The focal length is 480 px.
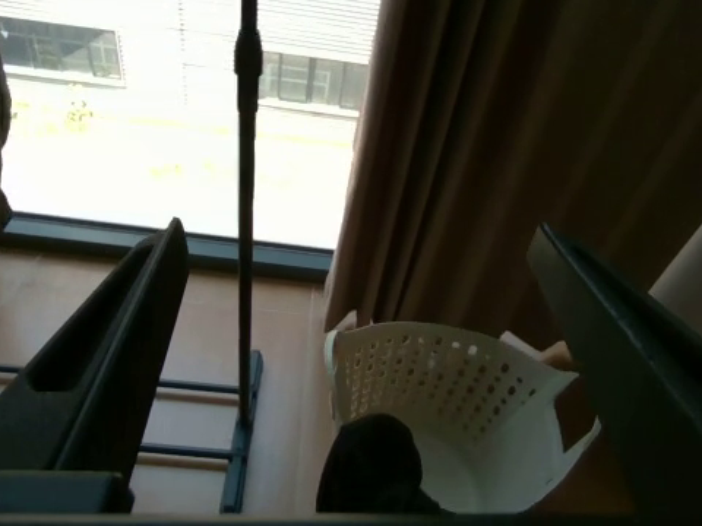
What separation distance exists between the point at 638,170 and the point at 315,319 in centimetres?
86.9

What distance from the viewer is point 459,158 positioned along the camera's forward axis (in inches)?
39.60

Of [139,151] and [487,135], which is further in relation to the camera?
[139,151]

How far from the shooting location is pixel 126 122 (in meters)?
1.280

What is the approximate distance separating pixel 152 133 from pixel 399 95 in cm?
75.8

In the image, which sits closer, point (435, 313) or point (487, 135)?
point (487, 135)

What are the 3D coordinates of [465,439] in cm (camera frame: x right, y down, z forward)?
(25.8, 39.8, 107.6)

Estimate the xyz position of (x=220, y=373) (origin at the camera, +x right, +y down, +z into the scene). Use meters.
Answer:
(-0.311, 0.262, 1.103)

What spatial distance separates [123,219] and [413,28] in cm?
100.1

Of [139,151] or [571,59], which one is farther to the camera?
[139,151]

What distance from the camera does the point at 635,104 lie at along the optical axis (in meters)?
1.050

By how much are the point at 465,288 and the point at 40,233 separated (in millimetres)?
1188

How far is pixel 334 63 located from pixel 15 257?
1.009 meters

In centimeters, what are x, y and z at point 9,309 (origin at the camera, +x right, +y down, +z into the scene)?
(-84.5, 11.4, 111.3)

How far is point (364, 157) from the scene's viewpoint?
99.1cm

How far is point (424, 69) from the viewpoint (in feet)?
2.935

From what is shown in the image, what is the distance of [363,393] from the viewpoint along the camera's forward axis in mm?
1043

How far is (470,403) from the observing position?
104.6 cm

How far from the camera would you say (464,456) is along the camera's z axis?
42.10 inches

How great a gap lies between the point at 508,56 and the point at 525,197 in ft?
1.168

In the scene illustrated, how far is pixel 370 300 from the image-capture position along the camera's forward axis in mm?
1253
